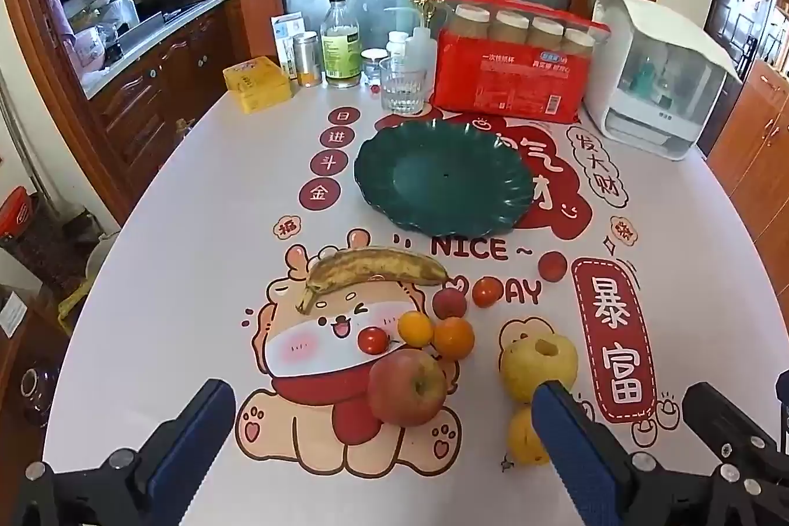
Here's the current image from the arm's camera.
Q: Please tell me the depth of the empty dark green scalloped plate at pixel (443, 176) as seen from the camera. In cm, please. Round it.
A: 47cm
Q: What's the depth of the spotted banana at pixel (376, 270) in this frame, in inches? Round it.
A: 14in
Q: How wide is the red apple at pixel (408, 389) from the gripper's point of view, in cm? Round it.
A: 6cm
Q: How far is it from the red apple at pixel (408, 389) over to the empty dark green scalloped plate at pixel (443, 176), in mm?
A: 310mm
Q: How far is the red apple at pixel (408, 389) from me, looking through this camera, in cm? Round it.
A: 27cm
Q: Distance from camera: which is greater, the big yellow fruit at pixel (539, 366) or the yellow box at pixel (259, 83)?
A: the yellow box
